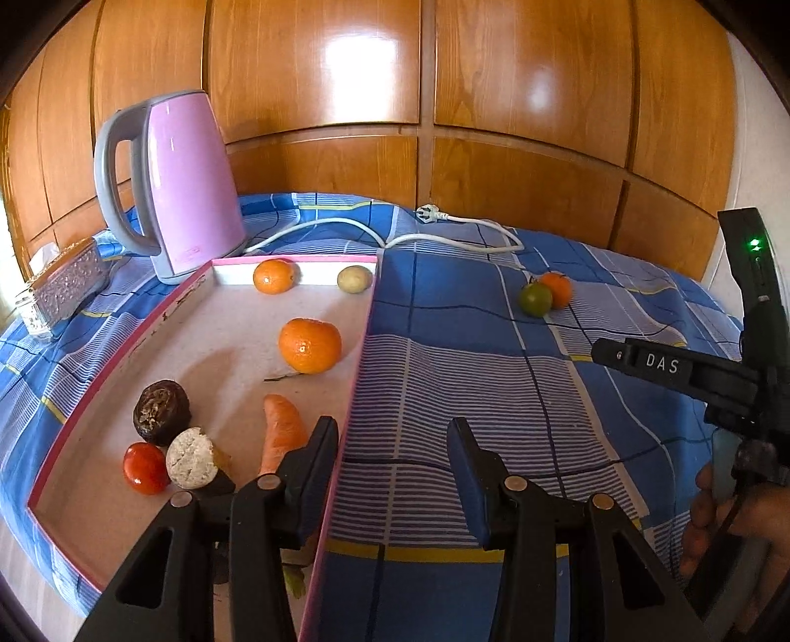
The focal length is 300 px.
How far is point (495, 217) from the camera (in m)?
0.475
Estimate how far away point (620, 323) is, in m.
0.272
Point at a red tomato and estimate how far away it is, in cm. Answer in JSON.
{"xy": [143, 460], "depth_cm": 10.9}
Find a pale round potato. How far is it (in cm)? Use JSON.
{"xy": [355, 279], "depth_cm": 26.6}
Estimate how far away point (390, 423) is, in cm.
17.0
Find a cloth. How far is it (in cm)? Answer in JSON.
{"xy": [451, 346], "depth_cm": 23.1}
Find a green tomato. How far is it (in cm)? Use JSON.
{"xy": [536, 295], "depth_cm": 26.2}
